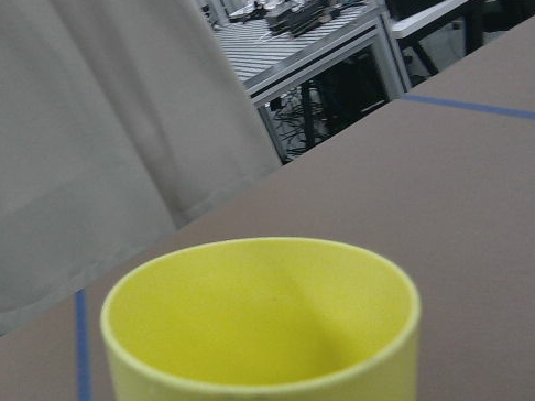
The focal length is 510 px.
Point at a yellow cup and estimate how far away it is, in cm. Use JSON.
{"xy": [275, 327], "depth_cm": 16.0}
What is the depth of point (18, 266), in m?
0.693
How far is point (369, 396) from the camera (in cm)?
9.8
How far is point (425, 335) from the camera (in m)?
0.285
